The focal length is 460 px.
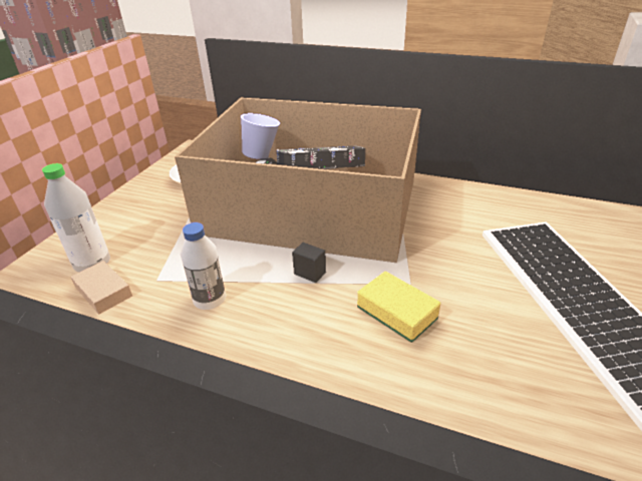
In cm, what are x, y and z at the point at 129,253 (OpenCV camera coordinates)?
(-36.1, 2.4, 87.2)

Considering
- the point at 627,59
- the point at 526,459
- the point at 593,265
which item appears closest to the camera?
the point at 526,459

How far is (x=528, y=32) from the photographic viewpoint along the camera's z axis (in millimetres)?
1817

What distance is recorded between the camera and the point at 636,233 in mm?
871

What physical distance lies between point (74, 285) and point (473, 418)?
26.10 inches

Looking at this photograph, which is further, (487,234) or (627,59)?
(627,59)

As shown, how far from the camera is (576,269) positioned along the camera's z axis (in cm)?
77.3

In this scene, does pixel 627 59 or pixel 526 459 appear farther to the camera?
pixel 627 59

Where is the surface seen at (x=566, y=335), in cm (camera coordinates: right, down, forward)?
(35.6, 13.8, 67.0)

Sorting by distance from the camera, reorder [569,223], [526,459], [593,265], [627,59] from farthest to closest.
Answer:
1. [627,59]
2. [569,223]
3. [593,265]
4. [526,459]

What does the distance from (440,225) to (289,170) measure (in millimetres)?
336

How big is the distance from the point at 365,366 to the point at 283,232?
30.7cm

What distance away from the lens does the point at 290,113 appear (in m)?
1.027

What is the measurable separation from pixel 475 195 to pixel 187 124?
1.862 meters

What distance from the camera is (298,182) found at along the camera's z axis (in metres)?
0.774

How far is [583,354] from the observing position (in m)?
0.639

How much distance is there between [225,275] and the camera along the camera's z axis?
809 millimetres

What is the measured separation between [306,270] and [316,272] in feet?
0.061

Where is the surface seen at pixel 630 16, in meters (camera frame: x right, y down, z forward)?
(1.063, -0.770, 1.586)

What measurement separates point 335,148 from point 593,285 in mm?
529

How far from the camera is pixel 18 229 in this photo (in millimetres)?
952

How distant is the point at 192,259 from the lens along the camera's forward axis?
2.248 feet
